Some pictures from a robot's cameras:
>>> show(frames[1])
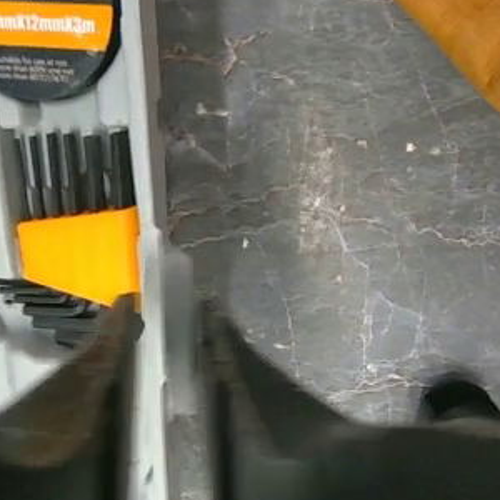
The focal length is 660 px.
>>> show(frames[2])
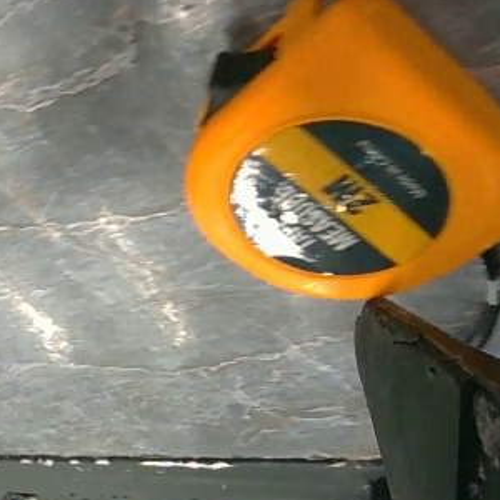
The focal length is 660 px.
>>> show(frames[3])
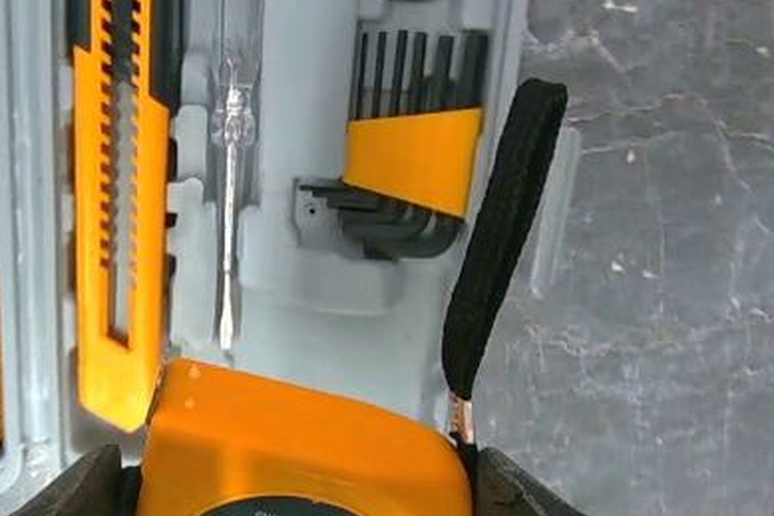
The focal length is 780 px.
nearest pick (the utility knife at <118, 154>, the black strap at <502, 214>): The black strap.
